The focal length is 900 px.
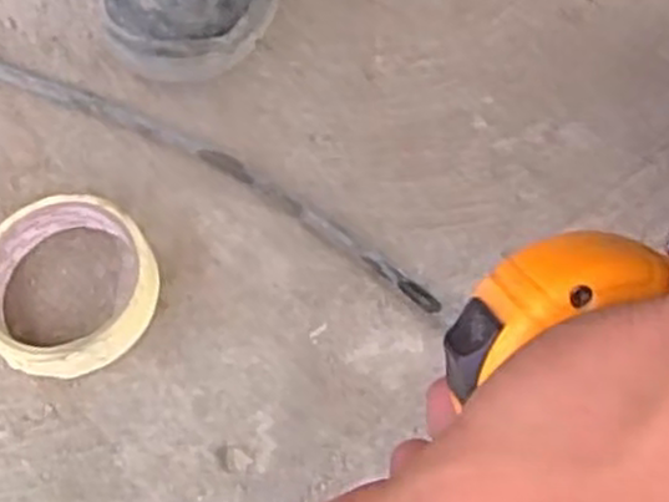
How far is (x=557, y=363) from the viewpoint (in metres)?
0.15

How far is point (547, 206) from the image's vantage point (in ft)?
1.57

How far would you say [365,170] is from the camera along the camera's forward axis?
0.49m

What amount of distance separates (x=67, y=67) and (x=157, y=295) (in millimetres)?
161

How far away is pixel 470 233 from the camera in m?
0.48

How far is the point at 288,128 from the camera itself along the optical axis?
0.50 meters

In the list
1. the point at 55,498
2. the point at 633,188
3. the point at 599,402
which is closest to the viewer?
the point at 599,402

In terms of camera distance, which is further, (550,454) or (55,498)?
(55,498)

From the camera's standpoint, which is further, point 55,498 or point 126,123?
point 126,123

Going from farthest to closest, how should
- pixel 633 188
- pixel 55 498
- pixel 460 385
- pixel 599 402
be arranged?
pixel 633 188 → pixel 55 498 → pixel 460 385 → pixel 599 402

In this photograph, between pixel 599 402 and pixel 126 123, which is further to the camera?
pixel 126 123

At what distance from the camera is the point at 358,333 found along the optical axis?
45.3 centimetres

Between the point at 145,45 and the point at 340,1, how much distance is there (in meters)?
0.13

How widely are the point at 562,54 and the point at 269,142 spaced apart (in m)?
0.17

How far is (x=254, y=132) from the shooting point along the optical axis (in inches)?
19.75

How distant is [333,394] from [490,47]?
22.1cm

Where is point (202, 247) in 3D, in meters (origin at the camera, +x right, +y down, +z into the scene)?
(-0.070, -0.002, 0.474)

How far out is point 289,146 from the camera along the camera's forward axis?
49.8 centimetres

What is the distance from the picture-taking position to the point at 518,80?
51.1 cm

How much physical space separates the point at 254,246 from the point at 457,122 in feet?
0.43

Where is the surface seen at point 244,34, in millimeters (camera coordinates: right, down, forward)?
(-51, -124, 509)

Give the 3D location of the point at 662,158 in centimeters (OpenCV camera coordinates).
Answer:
(17.6, -5.0, 48.9)

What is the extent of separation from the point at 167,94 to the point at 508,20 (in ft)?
0.67
